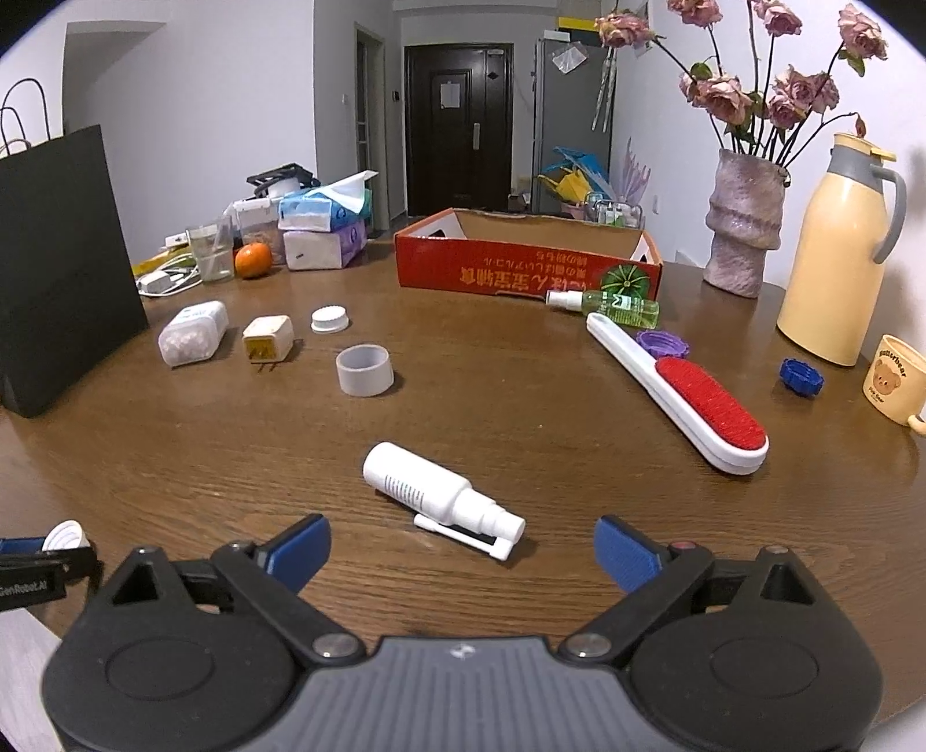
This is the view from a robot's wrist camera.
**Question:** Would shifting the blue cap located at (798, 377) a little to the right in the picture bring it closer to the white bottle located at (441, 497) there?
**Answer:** no

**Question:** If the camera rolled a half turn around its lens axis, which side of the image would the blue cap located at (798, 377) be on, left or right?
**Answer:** left

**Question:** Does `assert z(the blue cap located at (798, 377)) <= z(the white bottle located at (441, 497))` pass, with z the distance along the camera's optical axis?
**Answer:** no

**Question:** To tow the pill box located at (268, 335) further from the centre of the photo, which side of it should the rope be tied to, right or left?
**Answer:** left

